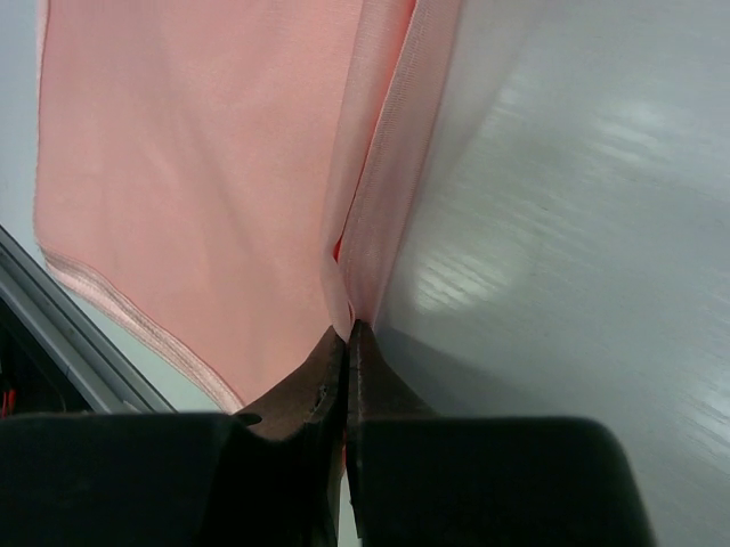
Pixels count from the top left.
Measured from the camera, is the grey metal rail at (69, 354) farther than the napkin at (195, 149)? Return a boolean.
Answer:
true
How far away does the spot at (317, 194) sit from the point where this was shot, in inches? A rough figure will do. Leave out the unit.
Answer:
6
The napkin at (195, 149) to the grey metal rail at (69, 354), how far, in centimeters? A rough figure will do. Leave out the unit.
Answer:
17
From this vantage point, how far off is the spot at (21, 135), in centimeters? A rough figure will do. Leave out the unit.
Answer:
27
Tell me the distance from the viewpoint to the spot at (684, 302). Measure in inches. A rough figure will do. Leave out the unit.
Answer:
4
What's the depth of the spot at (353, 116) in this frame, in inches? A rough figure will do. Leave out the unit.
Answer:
5
